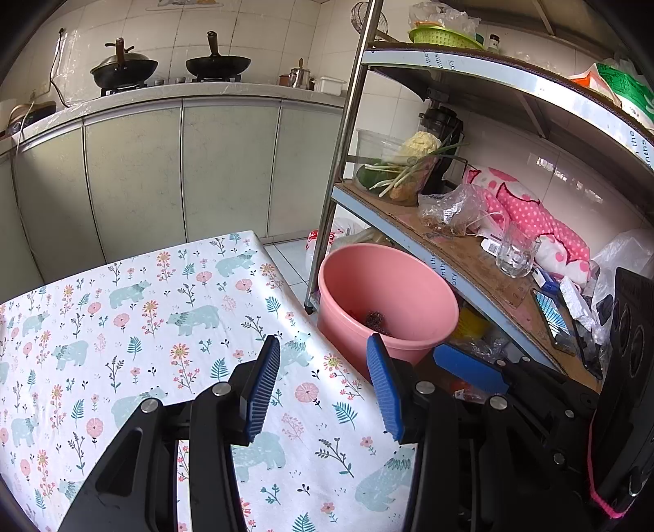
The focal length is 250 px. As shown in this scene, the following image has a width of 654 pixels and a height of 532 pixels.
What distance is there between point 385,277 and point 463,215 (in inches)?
8.39

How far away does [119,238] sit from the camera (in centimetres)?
76.8

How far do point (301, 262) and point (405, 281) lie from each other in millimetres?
821

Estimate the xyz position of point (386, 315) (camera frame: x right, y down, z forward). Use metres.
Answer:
(0.130, 0.078, 0.518)

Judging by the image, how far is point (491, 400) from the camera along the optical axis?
0.065 m

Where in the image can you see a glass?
(515, 256)

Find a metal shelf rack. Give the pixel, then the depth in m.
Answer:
(470,254), 0.449 m

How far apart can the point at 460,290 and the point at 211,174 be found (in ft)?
3.098

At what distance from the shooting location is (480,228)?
522mm

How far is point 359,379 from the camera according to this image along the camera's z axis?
0.240 m

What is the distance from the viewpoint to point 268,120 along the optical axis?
85.8cm

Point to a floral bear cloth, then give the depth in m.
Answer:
(123, 327), 0.225 m

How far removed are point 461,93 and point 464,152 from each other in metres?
0.221

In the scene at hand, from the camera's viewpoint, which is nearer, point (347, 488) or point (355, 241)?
point (347, 488)

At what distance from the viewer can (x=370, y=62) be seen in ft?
1.434

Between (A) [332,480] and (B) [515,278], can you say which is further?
(B) [515,278]

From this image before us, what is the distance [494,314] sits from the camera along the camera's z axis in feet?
1.221

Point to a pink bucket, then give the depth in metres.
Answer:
(409, 287), 0.466 metres

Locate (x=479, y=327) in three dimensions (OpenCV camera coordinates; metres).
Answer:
(0.462, 0.147, 0.643)

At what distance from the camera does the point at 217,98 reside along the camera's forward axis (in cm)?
68.8

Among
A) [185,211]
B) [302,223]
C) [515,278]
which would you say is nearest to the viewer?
[515,278]
